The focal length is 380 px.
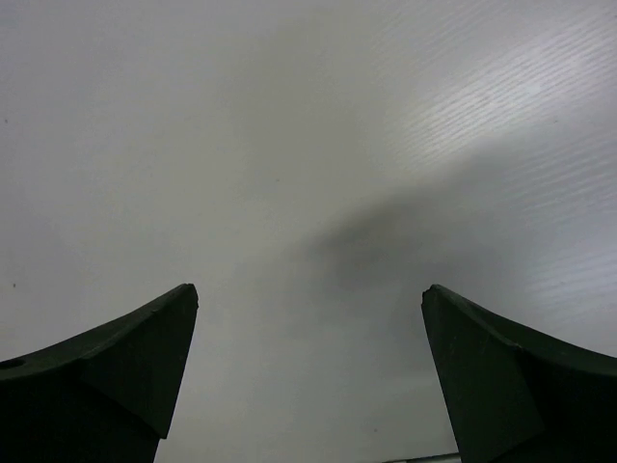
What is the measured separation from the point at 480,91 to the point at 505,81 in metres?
0.014

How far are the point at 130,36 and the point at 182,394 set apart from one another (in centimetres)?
32.4

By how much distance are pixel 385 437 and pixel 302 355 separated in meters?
0.089

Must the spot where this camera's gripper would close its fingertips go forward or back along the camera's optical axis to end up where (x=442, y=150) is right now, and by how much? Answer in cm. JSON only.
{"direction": "forward", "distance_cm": 8.5}

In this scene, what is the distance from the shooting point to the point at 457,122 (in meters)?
0.227

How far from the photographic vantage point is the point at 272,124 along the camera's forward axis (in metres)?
0.274

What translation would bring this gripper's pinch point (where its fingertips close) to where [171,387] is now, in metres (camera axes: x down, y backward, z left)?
(0.027, 0.028, 0.044)

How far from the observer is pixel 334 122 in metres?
0.256

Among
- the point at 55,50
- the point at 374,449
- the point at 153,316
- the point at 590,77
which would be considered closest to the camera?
the point at 153,316

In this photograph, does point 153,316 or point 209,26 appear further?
point 209,26

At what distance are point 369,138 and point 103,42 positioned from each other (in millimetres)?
244

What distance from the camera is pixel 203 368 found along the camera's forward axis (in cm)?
35.0

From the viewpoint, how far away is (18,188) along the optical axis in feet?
1.312

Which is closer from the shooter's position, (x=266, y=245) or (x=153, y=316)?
(x=153, y=316)

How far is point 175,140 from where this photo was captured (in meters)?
0.309

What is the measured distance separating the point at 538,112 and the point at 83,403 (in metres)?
0.242

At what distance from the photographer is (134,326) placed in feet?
0.323

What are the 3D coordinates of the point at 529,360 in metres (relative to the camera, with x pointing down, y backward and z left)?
(0.025, -0.076, -0.043)

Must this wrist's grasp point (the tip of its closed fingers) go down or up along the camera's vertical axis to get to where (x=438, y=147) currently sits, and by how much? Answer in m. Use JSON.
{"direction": "up", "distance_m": 0.077}

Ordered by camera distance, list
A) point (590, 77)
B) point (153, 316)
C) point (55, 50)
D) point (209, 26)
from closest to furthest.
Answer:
point (153, 316) < point (590, 77) < point (209, 26) < point (55, 50)

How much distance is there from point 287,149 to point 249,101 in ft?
0.152

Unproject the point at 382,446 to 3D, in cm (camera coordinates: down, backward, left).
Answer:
(16.4, -29.4, -5.2)

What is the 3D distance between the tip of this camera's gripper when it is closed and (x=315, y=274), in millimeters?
135

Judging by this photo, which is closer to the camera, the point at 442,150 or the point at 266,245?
the point at 442,150

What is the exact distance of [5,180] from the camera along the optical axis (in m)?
0.406

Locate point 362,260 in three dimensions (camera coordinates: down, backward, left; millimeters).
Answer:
(17, -269, -33)

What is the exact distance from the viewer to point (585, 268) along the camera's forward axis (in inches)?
8.55
